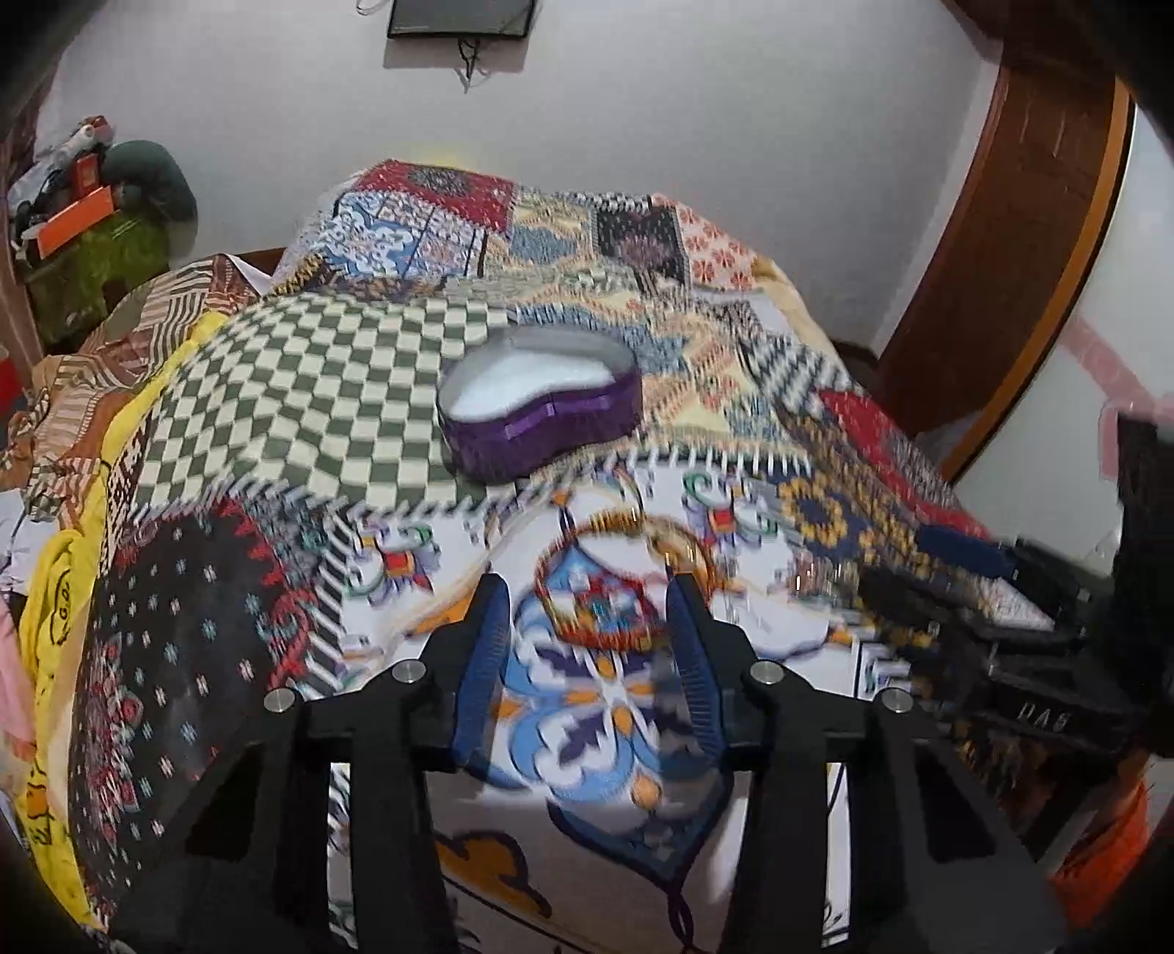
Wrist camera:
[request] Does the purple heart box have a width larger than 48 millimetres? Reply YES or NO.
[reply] YES
